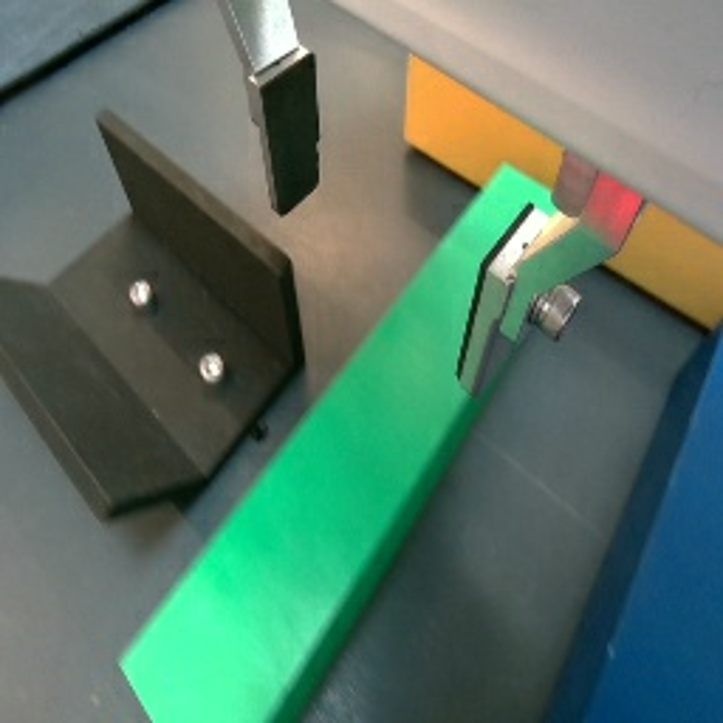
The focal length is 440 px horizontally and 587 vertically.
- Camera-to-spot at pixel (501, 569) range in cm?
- From the lens, the spot at pixel (501, 569) is about 15.7 cm away.
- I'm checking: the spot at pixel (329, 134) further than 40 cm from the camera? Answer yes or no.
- no
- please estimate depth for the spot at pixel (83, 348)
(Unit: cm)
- From the viewpoint of this photo, the spot at pixel (83, 348) is 18.8 cm away.
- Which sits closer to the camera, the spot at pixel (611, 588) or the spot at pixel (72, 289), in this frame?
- Between the spot at pixel (611, 588) and the spot at pixel (72, 289), the lens is nearest to the spot at pixel (611, 588).
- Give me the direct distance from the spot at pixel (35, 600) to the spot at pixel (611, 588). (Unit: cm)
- The spot at pixel (35, 600) and the spot at pixel (611, 588) are 19.4 cm apart.
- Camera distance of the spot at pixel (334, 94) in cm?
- The photo places the spot at pixel (334, 94) at a depth of 28.6 cm.
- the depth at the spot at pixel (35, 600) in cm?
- The spot at pixel (35, 600) lies at roughly 15.6 cm from the camera.
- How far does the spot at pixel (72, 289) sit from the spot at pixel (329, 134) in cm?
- The spot at pixel (329, 134) and the spot at pixel (72, 289) are 15.5 cm apart.
